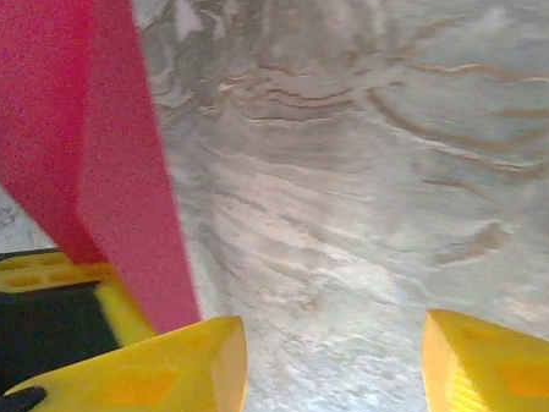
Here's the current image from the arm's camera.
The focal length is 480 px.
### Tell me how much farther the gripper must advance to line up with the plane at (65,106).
Projected onto the approach axis, the distance from the fingertips to the plane at (65,106) comes to 75 mm.

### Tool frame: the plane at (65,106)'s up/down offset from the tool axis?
The up/down move of the end effector in its own frame that lines it up with the plane at (65,106) is 21 mm up.

